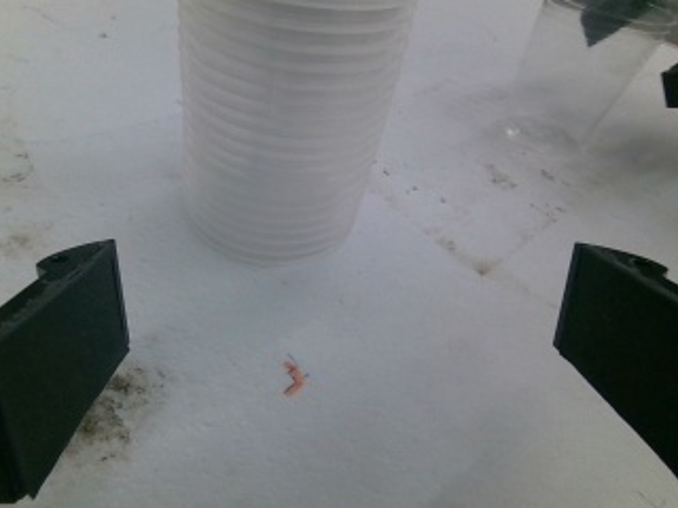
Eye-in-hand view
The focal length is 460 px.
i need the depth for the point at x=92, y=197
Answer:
17.4 cm
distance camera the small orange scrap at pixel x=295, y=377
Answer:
13.6 cm
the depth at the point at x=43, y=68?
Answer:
23.9 cm
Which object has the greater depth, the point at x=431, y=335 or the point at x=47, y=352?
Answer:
the point at x=431, y=335
